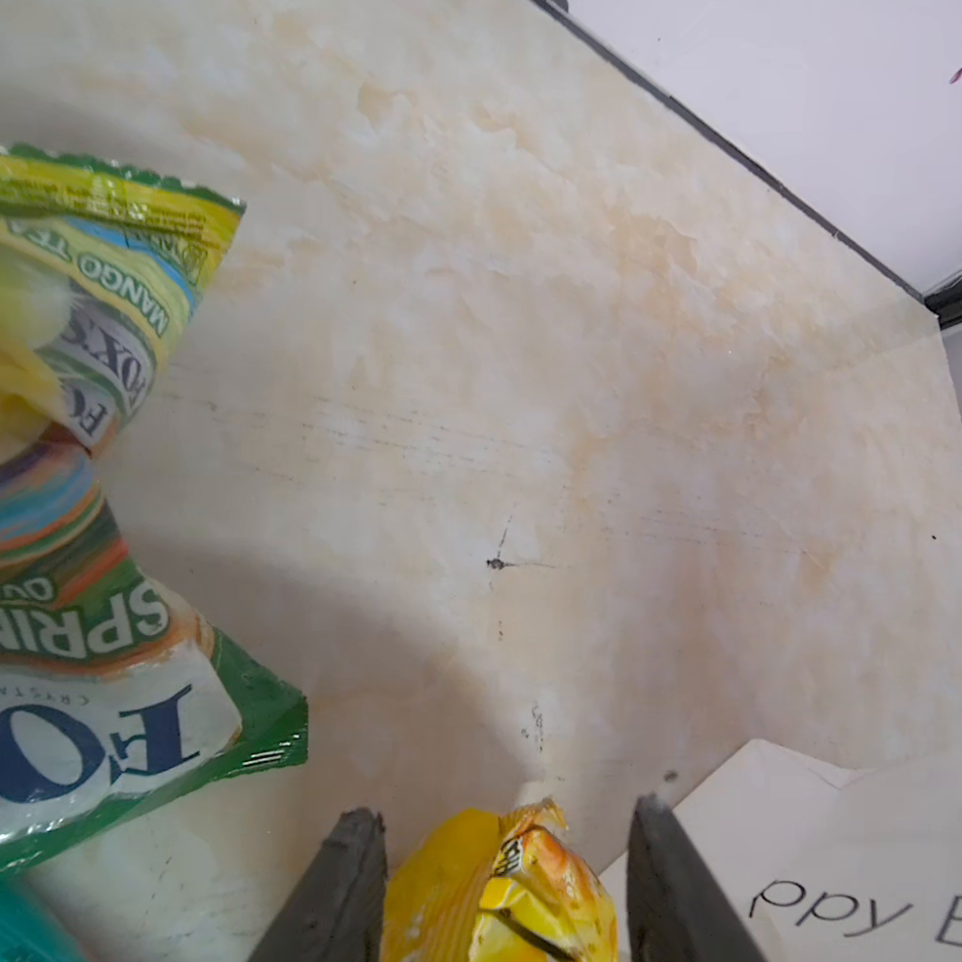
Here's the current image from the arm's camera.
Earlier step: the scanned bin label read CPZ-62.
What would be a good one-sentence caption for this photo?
A gripper reaches a crinkled yellow wrapper on a marbled surface, with candy packaging on the left and handwritten paper on the right.
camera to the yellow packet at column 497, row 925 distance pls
13.9 cm
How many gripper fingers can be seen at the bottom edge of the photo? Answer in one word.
Two
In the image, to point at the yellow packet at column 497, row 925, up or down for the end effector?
down
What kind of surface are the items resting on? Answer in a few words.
A scuffed, cream marble-patterned surface
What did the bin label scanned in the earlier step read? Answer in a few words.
CPZ-62
